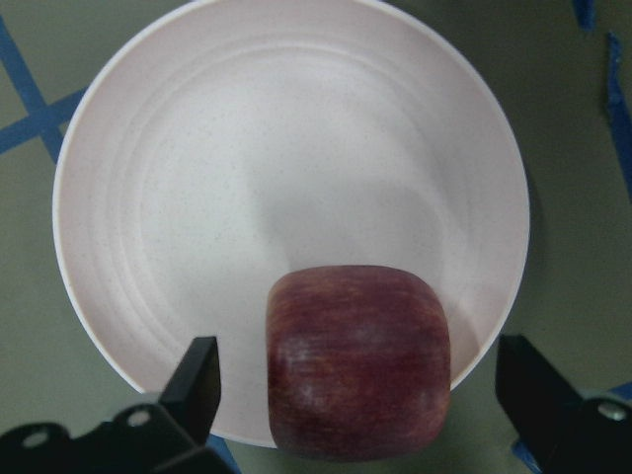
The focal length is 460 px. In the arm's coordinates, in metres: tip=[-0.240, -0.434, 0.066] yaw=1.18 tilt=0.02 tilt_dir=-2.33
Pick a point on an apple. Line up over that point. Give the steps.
Apple: at (358, 340)
Spot straight below the gripper: (357, 347)
Offset right in the picture ≈ 0.000 m
Offset up in the picture ≈ 0.007 m
Picture right, in the arm's axes = (cos(yaw), sin(yaw)) = (cos(1.18), sin(1.18)) = (0.381, 0.925)
Picture up, in the arm's axes = (-sin(yaw), cos(yaw)) = (-0.925, 0.381)
Move = offset right × picture right + offset up × picture up = 0.000 × (0.381, 0.925) + 0.007 × (-0.925, 0.381) = (-0.006, 0.003) m
Goal = tip + move = (-0.240, -0.434) + (-0.006, 0.003) = (-0.246, -0.431) m
Length of the move = √((-0.006)² + 0.003²) = 0.007 m
Lined up before the move (within 0.02 m)? 0.007 < 0.02, so yes
